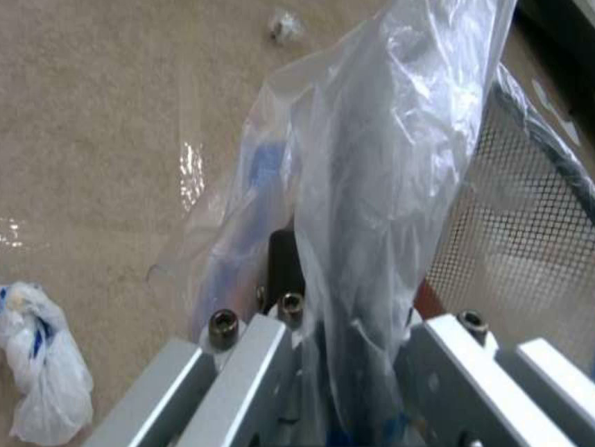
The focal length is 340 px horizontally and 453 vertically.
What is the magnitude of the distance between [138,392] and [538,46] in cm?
338.7

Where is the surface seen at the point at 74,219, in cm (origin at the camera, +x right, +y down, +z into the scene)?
(-31.6, -0.4, 46.9)

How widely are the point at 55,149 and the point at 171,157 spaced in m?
0.17

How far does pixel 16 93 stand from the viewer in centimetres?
50.4

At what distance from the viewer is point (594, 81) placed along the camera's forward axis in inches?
89.91

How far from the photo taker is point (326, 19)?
1.13 metres

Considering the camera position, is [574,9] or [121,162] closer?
[121,162]

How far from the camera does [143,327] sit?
1.495 ft

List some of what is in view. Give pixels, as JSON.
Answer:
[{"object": "crinkly plastic bag", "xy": [376, 150]}]

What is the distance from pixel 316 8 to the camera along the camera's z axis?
111.9 centimetres

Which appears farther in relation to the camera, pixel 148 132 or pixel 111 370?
pixel 148 132

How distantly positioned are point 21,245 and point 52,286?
0.186 ft

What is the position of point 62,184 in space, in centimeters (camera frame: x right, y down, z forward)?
(-34.2, -4.3, 48.1)

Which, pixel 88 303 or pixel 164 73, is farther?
pixel 164 73

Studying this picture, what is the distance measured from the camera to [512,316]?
0.20 meters

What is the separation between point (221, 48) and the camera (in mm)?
789

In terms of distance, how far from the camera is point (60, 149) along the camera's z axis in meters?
0.50

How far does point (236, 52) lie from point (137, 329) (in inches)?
21.90
